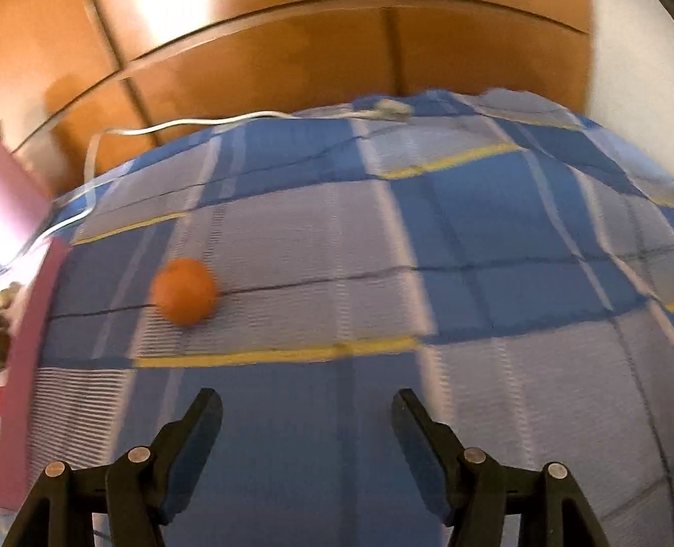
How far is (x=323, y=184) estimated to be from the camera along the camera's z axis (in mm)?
254

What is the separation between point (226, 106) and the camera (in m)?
0.397

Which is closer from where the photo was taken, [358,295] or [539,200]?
[358,295]

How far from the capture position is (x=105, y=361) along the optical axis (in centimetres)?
15.9

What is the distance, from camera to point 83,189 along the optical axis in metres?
0.387

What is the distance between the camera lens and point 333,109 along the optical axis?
378 millimetres

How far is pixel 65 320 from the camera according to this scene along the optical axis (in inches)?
7.46

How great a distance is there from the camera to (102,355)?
6.38 inches

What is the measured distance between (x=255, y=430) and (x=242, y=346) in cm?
4.8

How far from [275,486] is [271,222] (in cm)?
17.9

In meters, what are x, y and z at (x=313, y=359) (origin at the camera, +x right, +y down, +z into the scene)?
(-0.011, 0.042, 0.147)

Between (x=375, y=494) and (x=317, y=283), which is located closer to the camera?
(x=375, y=494)

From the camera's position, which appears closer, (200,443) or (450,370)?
(200,443)

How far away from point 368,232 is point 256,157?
172mm

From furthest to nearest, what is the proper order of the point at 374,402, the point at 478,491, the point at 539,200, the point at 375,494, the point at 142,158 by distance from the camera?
the point at 142,158, the point at 539,200, the point at 374,402, the point at 375,494, the point at 478,491

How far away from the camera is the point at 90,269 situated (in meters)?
0.231

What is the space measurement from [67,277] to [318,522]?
0.318 metres

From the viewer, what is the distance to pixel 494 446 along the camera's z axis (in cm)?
10.4

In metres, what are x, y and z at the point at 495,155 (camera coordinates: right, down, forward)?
(0.130, -0.099, 0.216)

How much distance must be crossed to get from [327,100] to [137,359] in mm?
415

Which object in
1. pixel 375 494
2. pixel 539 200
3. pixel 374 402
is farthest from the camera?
pixel 539 200

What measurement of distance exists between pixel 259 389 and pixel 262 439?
2.6 centimetres

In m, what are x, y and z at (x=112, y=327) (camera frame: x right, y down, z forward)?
(-0.161, 0.035, 0.179)
